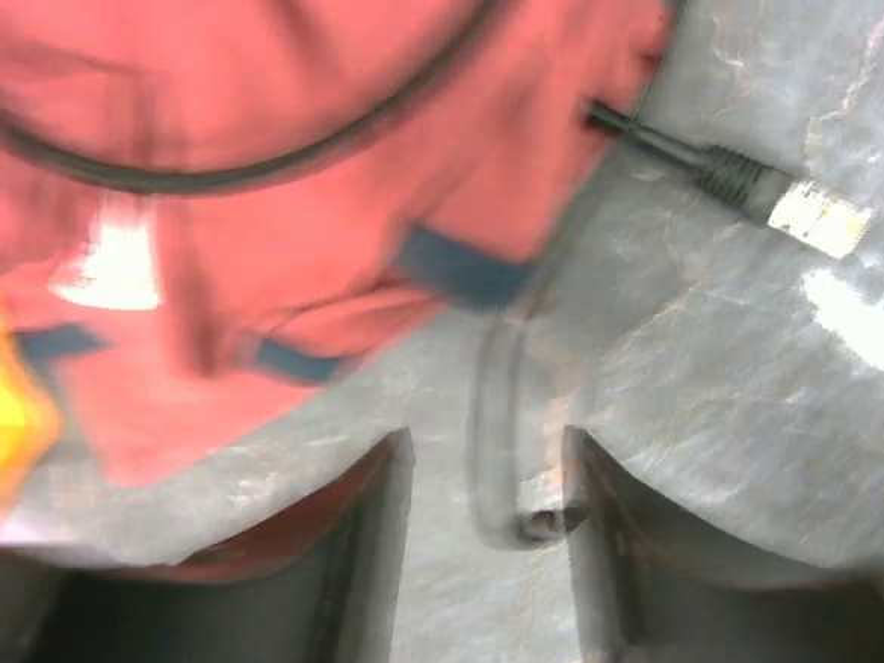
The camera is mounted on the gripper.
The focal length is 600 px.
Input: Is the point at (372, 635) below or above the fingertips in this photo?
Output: below
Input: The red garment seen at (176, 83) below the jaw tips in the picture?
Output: no
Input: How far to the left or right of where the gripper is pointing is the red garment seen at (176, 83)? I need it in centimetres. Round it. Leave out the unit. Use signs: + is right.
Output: -9
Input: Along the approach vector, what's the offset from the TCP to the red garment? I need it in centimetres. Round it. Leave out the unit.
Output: 10
